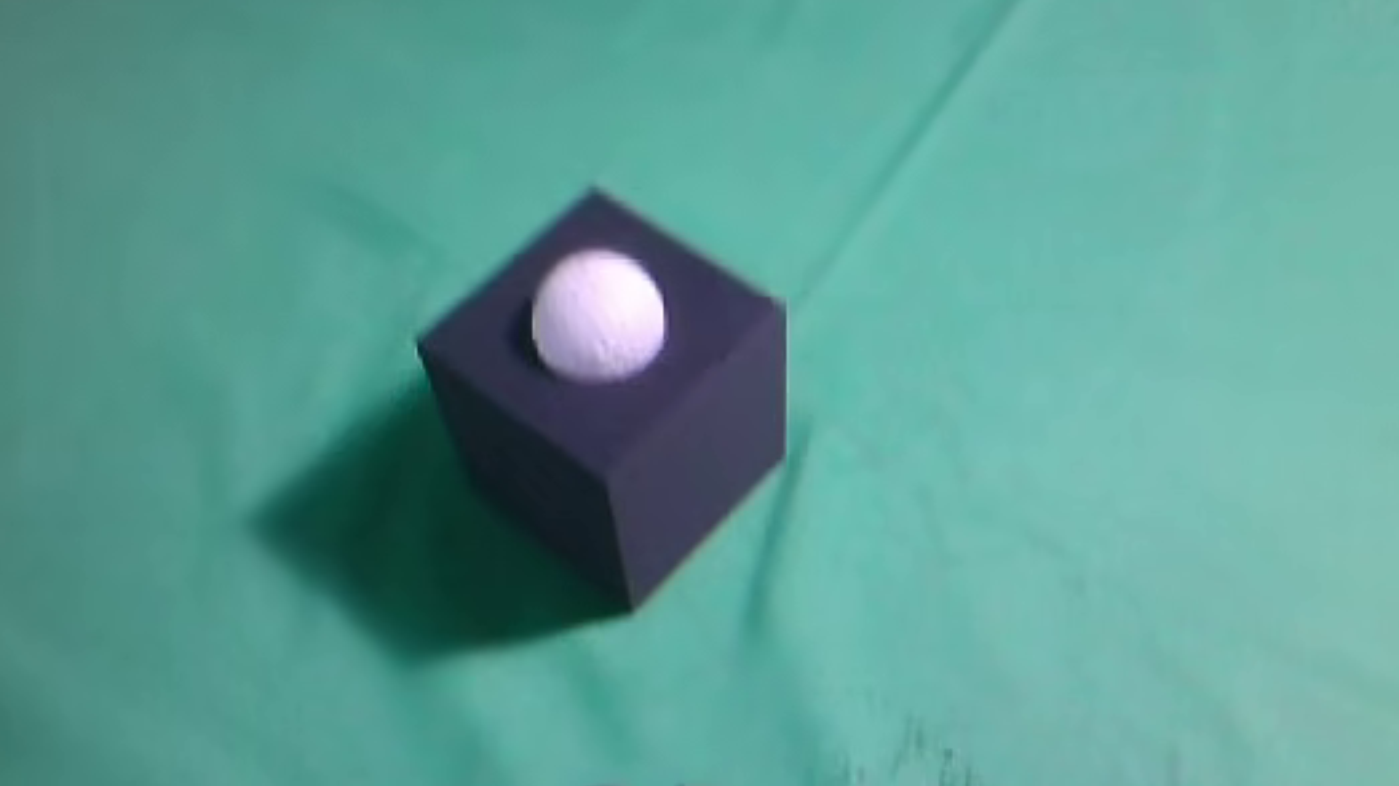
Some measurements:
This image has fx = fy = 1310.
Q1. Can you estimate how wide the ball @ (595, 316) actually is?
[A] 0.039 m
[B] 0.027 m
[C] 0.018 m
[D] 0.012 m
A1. A

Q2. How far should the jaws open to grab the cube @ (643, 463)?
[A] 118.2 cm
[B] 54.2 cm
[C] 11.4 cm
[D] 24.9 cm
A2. C

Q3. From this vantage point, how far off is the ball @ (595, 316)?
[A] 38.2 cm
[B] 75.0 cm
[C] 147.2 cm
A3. A

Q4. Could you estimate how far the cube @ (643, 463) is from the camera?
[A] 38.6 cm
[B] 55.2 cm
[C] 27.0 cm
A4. A

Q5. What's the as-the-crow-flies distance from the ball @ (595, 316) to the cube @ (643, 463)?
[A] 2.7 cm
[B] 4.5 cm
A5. B

